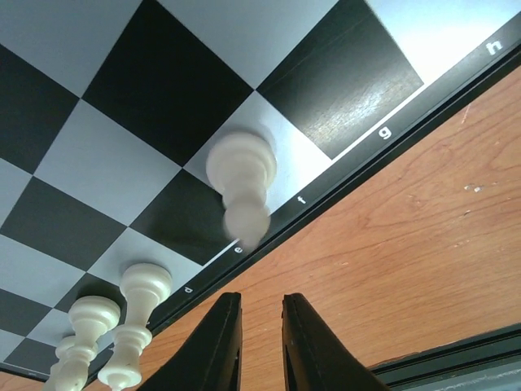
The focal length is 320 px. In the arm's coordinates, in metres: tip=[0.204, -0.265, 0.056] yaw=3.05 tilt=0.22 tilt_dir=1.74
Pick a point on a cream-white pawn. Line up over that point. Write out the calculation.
Cream-white pawn: pixel (241, 162)
Spot straight below the gripper: (257, 247)
Offset right in the picture ≈ -0.005 m
Offset up in the picture ≈ 0.042 m
Picture right, in the arm's axes = (cos(yaw), sin(yaw)) = (cos(3.05), sin(3.05)) = (-0.996, 0.091)
Picture up, in the arm's axes = (-sin(yaw), cos(yaw)) = (-0.091, -0.996)
Move = offset right * picture right + offset up * picture up = -0.005 * (-0.996, 0.091) + 0.042 * (-0.091, -0.996) = (0.001, -0.042) m
Goal = tip + move = (0.204, -0.265) + (0.001, -0.042) = (0.205, -0.307) m
Length of the move = sqrt(0.001^2 + (-0.042)^2) = 0.042 m
Lined up to begin with (within 0.02 m)? 0.042 >= 0.02, so no
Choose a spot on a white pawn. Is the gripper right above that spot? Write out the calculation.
White pawn: pixel (145, 287)
Spot straight below the gripper: (257, 247)
Offset right in the picture ≈ -0.041 m
Offset up in the picture ≈ -0.009 m
Picture right, in the arm's axes = (cos(yaw), sin(yaw)) = (cos(3.05), sin(3.05)) = (-0.996, 0.091)
Picture up, in the arm's axes = (-sin(yaw), cos(yaw)) = (-0.091, -0.996)
Move = offset right * picture right + offset up * picture up = -0.041 * (-0.996, 0.091) + (-0.009) * (-0.091, -0.996) = (0.042, 0.005) m
Goal = tip + move = (0.204, -0.265) + (0.042, 0.005) = (0.246, -0.260) m
Length of the move = sqrt(0.042^2 + 0.005^2) = 0.042 m
Lined up (within 0.02 m)? 0.042 >= 0.02, so no
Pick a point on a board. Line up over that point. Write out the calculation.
Board: pixel (122, 90)
Spot straight below the gripper: (257, 247)
Offset right in the picture ≈ -0.034 m
Offset up in the picture ≈ 0.059 m
Picture right, in the arm's axes = (cos(yaw), sin(yaw)) = (cos(3.05), sin(3.05)) = (-0.996, 0.091)
Picture up, in the arm's axes = (-sin(yaw), cos(yaw)) = (-0.091, -0.996)
Move = offset right * picture right + offset up * picture up = -0.034 * (-0.996, 0.091) + 0.059 * (-0.091, -0.996) = (0.028, -0.062) m
Goal = tip + move = (0.204, -0.265) + (0.028, -0.062) = (0.232, -0.327) m
Length of the move = sqrt(0.028^2 + (-0.062)^2) = 0.068 m
Lined up to begin with (within 0.02 m)? 0.068 >= 0.02, so no
